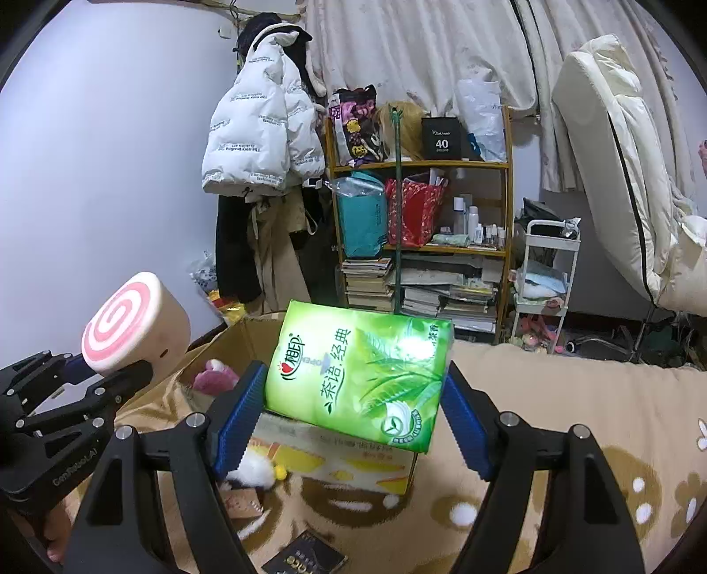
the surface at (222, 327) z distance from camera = 131.9 centimeters.
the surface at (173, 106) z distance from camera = 84.0 centimeters.
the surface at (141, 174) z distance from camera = 82.2 centimeters.
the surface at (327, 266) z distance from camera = 123.7 centimeters.
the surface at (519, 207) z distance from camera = 100.2 centimeters.
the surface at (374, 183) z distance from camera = 96.5 centimeters.
